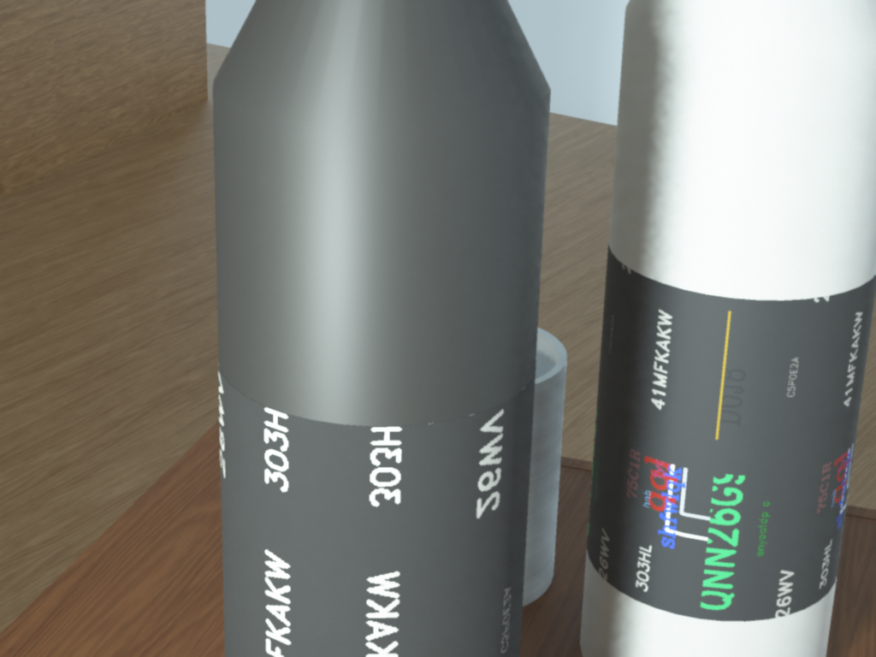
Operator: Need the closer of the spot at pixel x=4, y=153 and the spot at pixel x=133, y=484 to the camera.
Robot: the spot at pixel x=133, y=484
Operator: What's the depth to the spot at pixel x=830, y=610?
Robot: 0.60 m
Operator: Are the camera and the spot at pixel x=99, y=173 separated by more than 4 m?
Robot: yes
